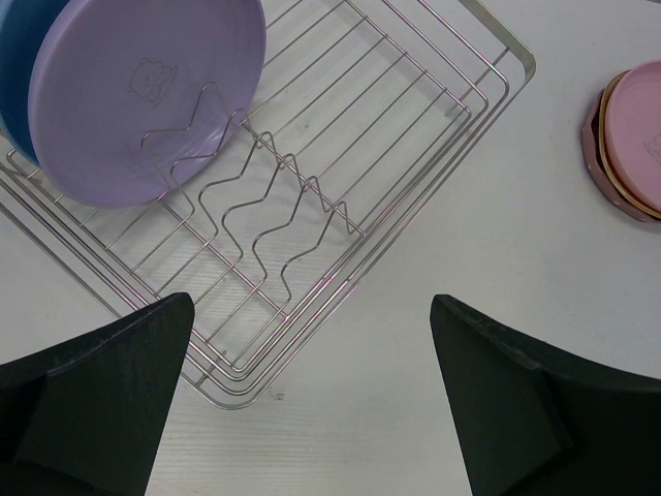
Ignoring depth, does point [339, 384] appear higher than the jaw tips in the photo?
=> no
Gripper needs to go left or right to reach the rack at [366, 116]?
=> right
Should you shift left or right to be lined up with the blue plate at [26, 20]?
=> left
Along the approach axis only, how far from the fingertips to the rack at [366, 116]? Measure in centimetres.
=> 31 centimetres
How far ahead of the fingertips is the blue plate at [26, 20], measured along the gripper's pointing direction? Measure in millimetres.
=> 136 millimetres
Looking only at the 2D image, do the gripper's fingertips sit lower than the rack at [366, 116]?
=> yes
